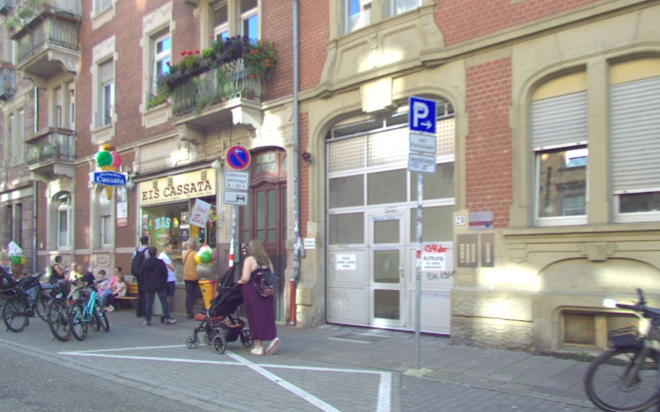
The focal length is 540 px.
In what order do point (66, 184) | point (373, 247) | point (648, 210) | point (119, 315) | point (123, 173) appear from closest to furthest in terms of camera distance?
point (648, 210), point (373, 247), point (119, 315), point (123, 173), point (66, 184)

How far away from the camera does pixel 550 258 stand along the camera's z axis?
7.22 metres

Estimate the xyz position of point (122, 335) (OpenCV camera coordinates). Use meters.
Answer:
(-3.88, 2.36, 9.98)

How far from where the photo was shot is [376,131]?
979 centimetres

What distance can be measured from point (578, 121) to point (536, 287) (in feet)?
7.41

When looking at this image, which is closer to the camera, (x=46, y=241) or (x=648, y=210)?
(x=648, y=210)

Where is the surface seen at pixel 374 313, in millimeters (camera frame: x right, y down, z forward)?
(797, 1867, 9483)

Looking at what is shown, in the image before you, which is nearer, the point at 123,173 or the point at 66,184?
the point at 123,173

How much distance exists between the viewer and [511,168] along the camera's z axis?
771 centimetres

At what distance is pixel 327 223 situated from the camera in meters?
10.4

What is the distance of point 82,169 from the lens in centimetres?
1746

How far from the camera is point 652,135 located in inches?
261

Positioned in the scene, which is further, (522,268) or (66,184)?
(66,184)

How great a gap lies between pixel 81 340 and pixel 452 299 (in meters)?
6.48

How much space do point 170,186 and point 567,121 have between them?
31.8 feet

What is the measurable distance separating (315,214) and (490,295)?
154 inches

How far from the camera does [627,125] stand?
690 centimetres

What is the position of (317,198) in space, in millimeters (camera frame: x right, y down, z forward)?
(-232, -134, 10355)

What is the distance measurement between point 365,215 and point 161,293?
183 inches

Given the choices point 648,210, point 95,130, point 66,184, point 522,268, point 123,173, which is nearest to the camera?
point 648,210

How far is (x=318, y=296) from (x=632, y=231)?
553 centimetres

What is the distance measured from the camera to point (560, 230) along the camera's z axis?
707cm

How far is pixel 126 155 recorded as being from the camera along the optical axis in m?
15.4
